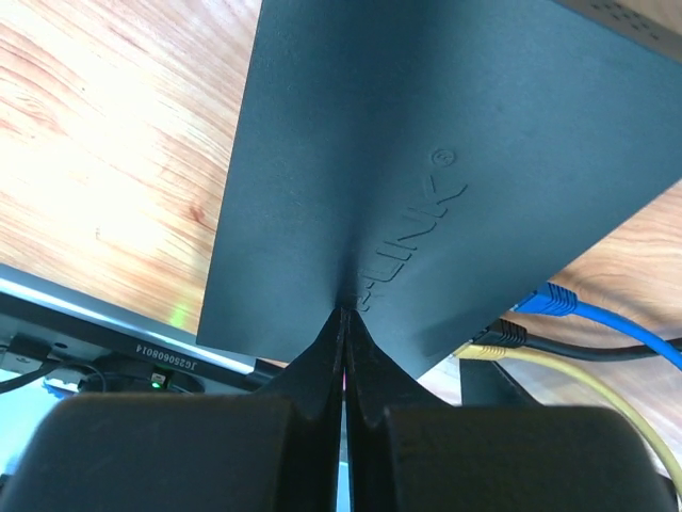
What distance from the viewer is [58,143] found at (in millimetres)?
125

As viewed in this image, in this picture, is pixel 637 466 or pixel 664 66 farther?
pixel 664 66

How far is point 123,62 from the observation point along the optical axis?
0.104 m

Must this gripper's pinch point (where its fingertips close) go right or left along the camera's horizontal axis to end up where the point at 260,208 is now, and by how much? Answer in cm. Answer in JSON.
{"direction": "left", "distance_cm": 2.2}

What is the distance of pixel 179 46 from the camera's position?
101mm

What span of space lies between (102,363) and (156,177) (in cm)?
14.3

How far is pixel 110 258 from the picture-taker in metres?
0.171

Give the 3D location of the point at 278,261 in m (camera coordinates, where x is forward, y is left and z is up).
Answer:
(0.126, 0.021, -0.001)

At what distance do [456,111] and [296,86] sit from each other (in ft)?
0.106

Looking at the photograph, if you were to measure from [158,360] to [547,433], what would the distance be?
0.236 m

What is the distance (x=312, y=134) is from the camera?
0.295ft

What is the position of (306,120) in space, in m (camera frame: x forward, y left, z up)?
(0.087, 0.009, 0.029)

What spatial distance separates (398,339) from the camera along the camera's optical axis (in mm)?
160

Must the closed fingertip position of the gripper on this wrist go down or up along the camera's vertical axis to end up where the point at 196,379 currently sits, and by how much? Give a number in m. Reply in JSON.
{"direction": "down", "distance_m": 0.050}

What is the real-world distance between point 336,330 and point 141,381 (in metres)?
0.157

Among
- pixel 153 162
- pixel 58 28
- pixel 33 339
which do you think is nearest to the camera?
pixel 58 28

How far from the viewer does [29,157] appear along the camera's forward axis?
131 millimetres

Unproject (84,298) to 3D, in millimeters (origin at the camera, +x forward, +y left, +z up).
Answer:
(197, 126, -19)

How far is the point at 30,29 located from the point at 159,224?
0.226 feet

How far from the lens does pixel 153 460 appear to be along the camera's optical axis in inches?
1.15

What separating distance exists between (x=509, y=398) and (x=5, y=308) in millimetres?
247

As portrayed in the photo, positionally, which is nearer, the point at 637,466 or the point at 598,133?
the point at 637,466

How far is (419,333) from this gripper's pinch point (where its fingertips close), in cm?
2.9

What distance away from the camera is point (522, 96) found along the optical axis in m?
0.080

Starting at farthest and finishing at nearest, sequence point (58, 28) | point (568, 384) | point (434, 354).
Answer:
1. point (568, 384)
2. point (434, 354)
3. point (58, 28)

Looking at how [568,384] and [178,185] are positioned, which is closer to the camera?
[178,185]

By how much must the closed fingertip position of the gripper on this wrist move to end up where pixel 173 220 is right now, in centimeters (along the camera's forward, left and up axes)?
(0.1, 6.2, 3.5)
